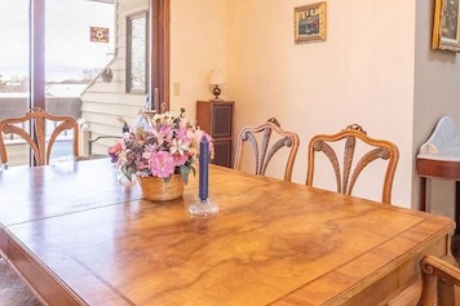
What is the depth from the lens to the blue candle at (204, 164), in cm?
143.7
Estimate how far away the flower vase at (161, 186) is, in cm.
155.5
